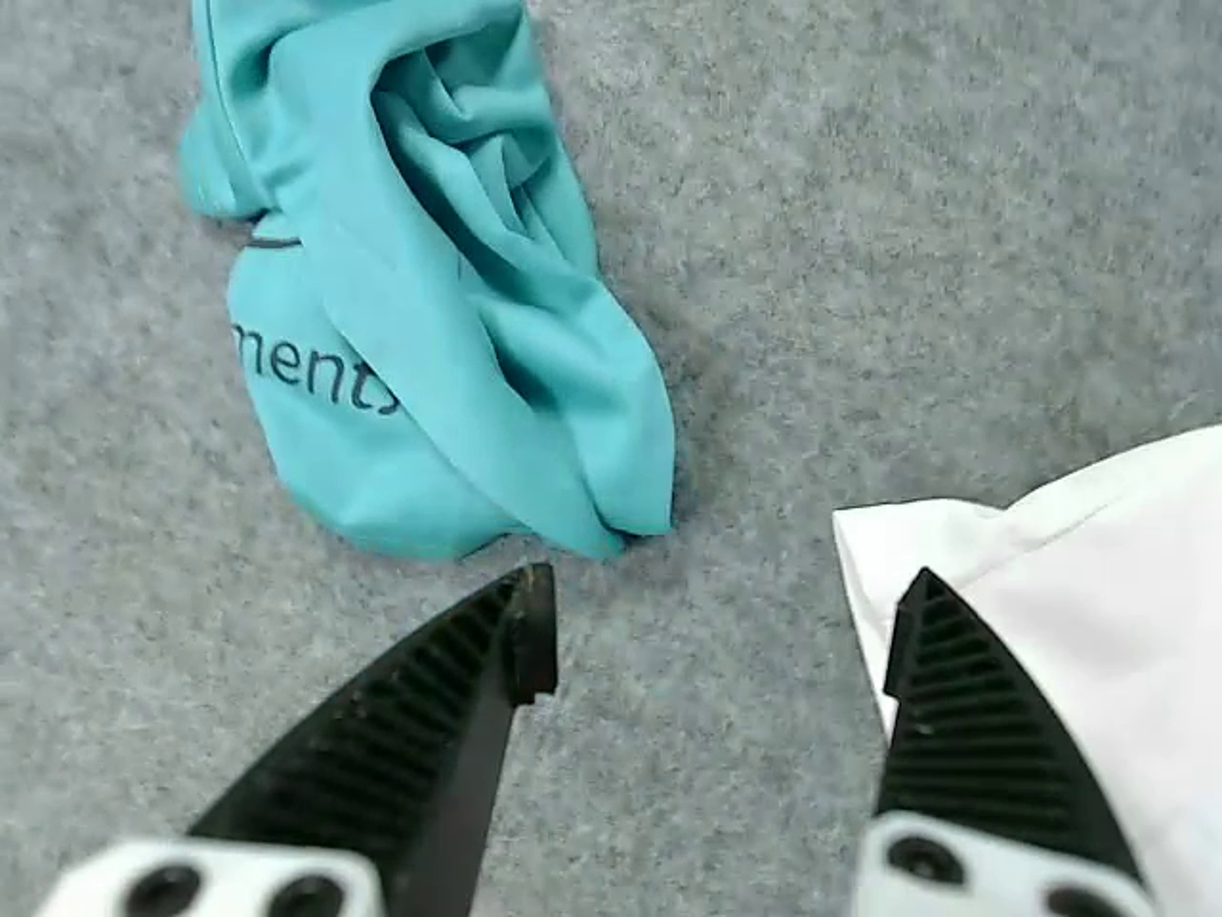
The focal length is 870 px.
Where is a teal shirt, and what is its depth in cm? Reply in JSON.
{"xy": [440, 289], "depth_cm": 24.6}
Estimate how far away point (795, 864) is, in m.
0.264
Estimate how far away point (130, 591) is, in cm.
28.9
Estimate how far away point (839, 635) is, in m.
0.270
